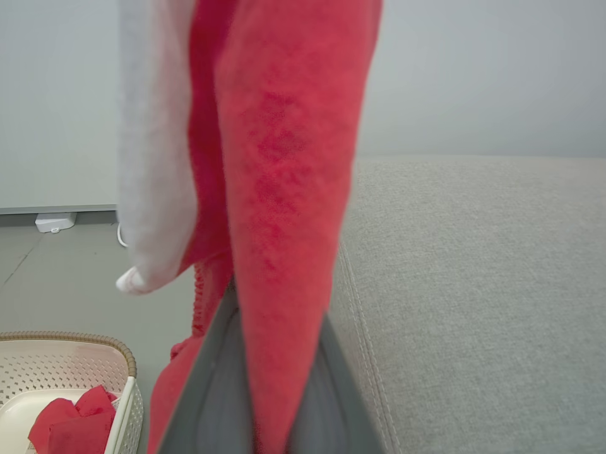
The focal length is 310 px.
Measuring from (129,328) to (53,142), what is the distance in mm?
457

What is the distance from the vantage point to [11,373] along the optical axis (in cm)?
43.4

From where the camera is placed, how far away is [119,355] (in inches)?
16.05

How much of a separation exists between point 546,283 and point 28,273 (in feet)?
3.136

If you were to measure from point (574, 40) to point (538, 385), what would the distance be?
0.792m

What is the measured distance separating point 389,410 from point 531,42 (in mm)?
792

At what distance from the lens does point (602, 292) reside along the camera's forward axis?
26.9cm

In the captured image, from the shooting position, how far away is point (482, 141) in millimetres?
805

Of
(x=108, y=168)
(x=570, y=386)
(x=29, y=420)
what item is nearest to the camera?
(x=570, y=386)

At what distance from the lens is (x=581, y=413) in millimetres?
198

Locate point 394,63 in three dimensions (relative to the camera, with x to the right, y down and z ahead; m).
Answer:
(0.189, -0.343, 0.652)

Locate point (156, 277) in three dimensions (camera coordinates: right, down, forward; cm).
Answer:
(-3.9, 1.3, 7.9)

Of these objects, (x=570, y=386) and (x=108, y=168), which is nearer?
(x=570, y=386)

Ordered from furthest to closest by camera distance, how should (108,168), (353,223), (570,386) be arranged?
(108,168)
(353,223)
(570,386)

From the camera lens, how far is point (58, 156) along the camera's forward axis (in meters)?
0.662

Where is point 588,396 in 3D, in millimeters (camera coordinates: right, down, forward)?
(186, 111, 205)

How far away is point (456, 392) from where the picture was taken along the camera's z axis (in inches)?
8.33

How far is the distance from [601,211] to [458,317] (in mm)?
261

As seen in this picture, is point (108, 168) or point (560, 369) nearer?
point (560, 369)

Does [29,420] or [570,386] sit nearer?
[570,386]

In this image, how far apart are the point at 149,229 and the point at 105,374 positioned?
1.742 ft

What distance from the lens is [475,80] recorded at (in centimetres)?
69.7

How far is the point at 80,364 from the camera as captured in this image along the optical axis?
443 millimetres
